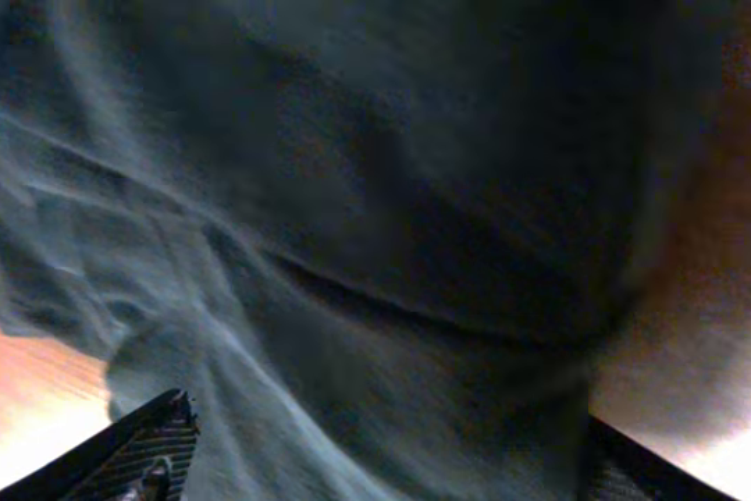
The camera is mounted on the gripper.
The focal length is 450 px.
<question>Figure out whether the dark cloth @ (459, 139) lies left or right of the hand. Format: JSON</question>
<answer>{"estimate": "right"}</answer>
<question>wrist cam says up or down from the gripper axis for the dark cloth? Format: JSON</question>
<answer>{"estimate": "up"}</answer>
